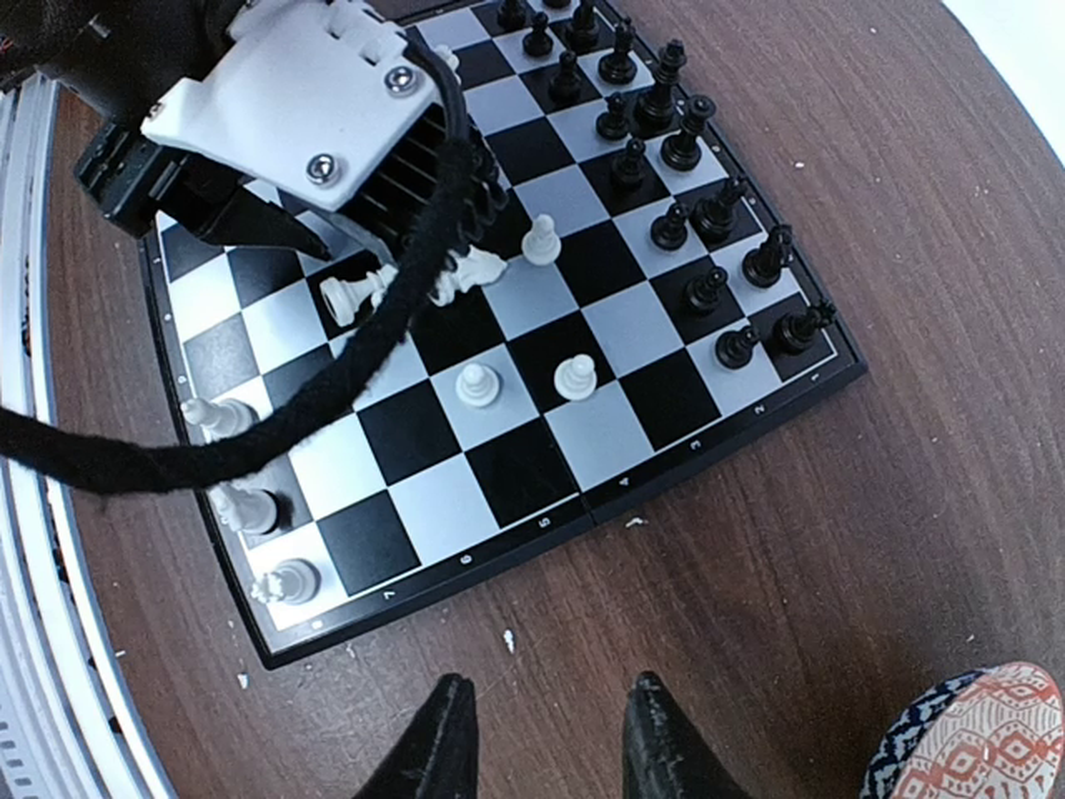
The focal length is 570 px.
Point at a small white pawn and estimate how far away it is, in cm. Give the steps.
Pixel: (478, 382)
Edge pixels: (456, 385), (500, 385)
Span in pixels = 500 - 456 = 44 px
Real span ~ 1.6 cm
Depth = focal length * real span / span in pixels = 570 * 1.6 / 44 = 20.7 cm
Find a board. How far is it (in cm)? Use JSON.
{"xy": [420, 495], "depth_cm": 20.3}
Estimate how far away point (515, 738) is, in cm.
19.8
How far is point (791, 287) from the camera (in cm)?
22.9
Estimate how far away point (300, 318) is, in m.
0.215
